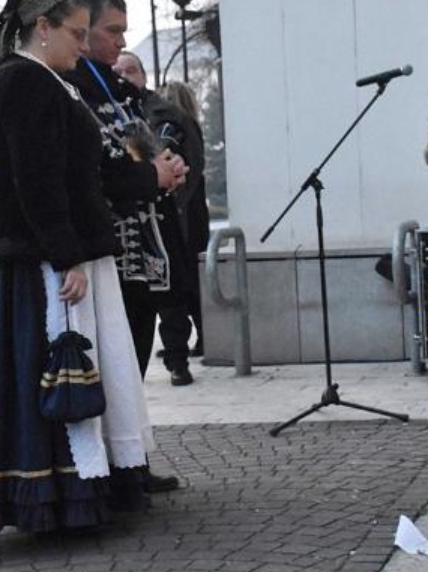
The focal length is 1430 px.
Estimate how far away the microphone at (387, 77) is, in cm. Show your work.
Edges: (355, 85), (413, 69)
True size across the line of sight ≈ 28.5 cm
Apparent size = sqrt((413 - 355)^2 + (85 - 69)^2) = 60 px
Depth = focal length * true size / apparent size = 1430 * 28.5 / 60 = 679.2 cm
